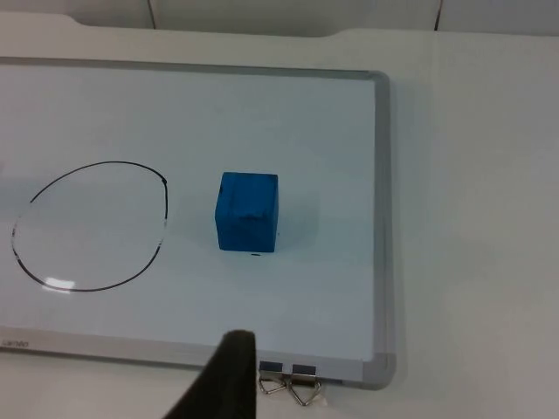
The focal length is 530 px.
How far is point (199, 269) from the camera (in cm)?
46.9
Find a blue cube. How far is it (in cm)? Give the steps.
Position in the image: (247, 207)
Edge pixels: (244, 250), (248, 173)
Apparent span = sqrt((248 - 244)^2 + (250 - 173)^2) = 77 px
Physical span: about 6.9 cm
Depth = focal length * physical span / apparent span = 530 * 6.9 / 77 = 47.5 cm
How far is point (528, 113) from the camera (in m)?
0.60
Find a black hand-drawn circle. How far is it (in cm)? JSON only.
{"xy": [31, 275], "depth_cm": 47.2}
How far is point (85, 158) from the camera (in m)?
0.57
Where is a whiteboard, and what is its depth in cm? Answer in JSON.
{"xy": [117, 153], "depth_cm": 57.1}
